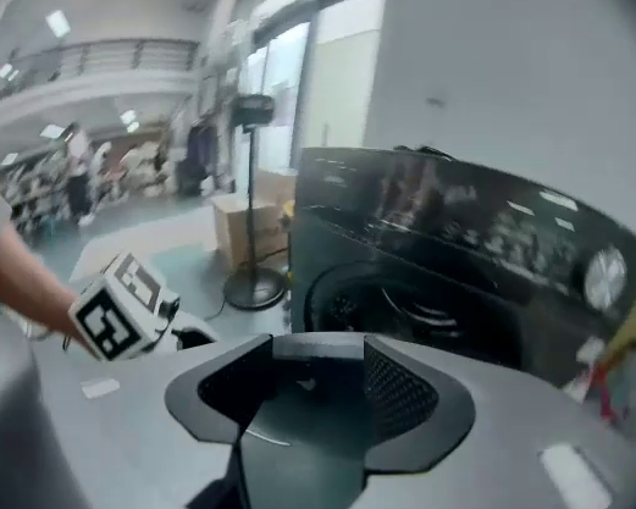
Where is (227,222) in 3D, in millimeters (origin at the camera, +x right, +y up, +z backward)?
(-563, 197, -1073)

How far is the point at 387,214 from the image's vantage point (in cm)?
23.3

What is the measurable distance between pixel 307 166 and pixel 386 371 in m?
0.33

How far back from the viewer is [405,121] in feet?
2.39

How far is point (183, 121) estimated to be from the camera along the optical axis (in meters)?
2.71

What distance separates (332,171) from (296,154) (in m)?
1.62

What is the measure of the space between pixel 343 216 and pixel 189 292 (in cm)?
118.0

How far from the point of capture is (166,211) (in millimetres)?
2228

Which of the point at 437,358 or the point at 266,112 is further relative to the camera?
the point at 266,112

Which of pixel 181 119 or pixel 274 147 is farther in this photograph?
pixel 181 119

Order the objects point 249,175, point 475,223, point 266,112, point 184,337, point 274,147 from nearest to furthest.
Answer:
1. point 475,223
2. point 184,337
3. point 266,112
4. point 249,175
5. point 274,147

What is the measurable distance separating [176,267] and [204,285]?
14.46 inches

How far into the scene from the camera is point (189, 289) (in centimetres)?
105.2

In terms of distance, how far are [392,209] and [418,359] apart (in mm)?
200

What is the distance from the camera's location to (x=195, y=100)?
8.120ft

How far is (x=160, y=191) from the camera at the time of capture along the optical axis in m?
3.10

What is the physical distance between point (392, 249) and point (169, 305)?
10.93 inches

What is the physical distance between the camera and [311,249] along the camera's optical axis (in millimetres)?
365

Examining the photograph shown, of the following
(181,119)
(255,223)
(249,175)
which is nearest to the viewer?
(249,175)

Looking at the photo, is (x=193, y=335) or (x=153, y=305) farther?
(x=193, y=335)

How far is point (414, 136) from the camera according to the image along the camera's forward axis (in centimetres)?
72.9

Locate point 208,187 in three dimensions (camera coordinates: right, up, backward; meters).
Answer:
(-2.069, 1.261, -3.055)

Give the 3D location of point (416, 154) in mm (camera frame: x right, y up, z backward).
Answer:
(116, 116, -185)
